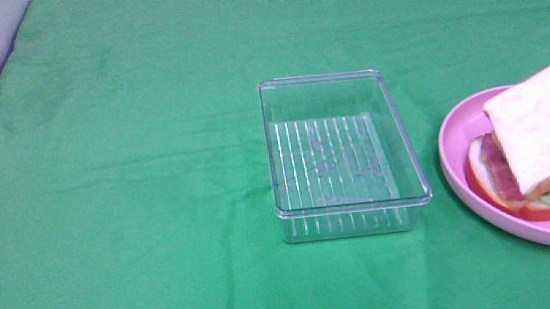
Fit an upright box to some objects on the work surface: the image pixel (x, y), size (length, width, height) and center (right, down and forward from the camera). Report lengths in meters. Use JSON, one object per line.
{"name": "clear plastic container", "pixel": [343, 162], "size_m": [0.189, 0.131, 0.044], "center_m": [0.060, -0.002, 0.496]}

